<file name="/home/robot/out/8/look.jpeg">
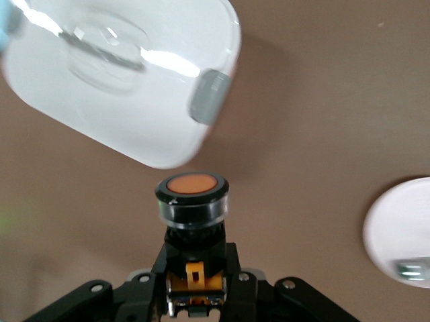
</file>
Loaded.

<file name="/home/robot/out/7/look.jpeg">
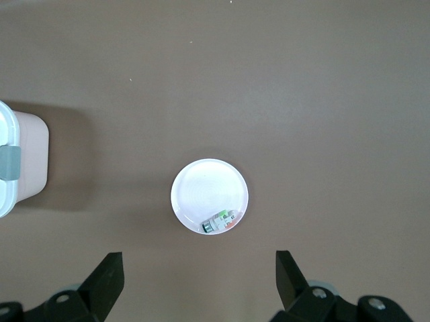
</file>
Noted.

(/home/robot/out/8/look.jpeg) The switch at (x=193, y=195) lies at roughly 11.5 centimeters from the camera.
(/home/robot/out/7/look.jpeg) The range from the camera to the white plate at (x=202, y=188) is 63.1 centimeters.
